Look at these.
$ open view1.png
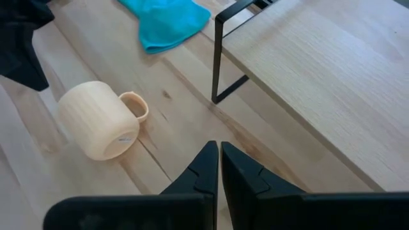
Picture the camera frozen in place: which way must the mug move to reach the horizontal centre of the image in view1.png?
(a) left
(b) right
b
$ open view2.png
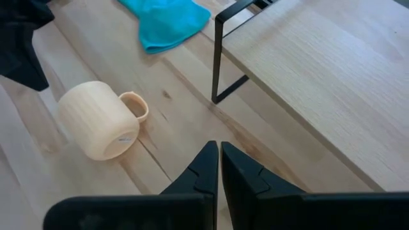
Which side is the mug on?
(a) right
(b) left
b
